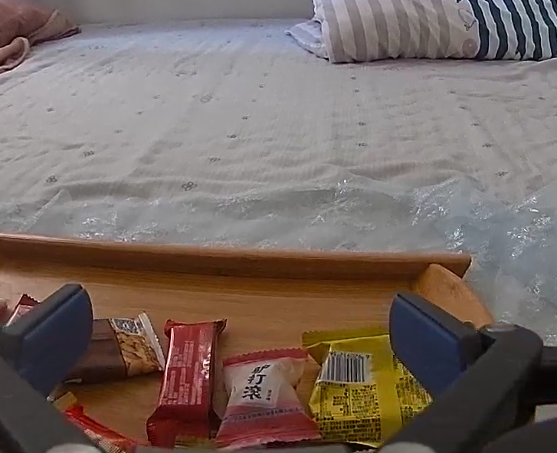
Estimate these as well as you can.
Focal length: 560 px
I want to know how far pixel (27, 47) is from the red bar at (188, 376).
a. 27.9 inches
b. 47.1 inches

b

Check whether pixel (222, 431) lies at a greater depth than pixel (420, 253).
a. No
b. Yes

a

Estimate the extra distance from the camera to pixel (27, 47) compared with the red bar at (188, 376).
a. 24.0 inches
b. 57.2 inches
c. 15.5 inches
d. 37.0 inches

d

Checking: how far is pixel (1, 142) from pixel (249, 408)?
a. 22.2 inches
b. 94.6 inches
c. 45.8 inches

a

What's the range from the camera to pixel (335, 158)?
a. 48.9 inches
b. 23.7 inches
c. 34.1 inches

b

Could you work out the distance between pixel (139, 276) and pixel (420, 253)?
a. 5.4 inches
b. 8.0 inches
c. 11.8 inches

b

